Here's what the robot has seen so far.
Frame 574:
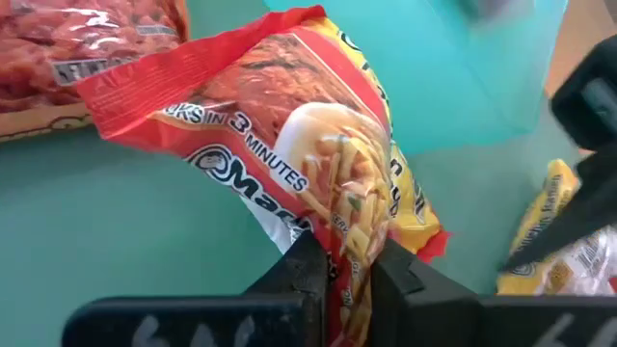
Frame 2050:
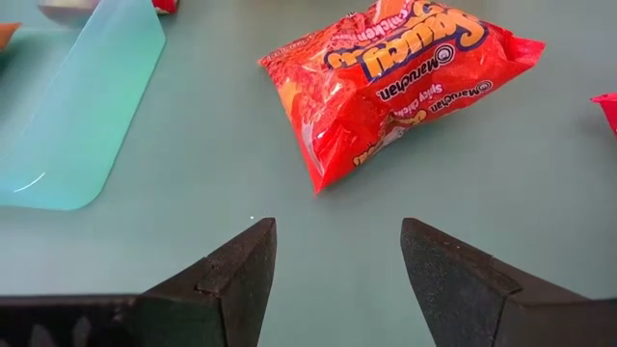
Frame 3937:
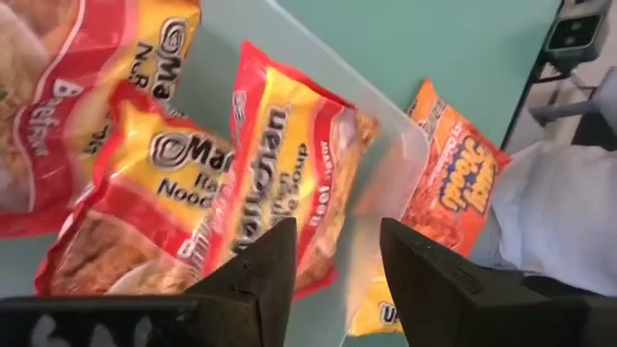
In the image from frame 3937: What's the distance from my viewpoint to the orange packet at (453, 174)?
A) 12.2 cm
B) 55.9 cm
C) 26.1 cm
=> C
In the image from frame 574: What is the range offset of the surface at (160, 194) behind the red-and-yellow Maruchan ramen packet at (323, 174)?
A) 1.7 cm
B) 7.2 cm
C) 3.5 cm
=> C
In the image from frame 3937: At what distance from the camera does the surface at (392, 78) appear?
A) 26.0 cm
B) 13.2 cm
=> A
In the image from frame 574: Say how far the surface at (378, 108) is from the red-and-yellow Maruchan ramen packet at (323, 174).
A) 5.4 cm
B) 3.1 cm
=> B
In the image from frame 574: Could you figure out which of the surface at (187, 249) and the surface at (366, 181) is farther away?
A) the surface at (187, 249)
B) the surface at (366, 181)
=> A
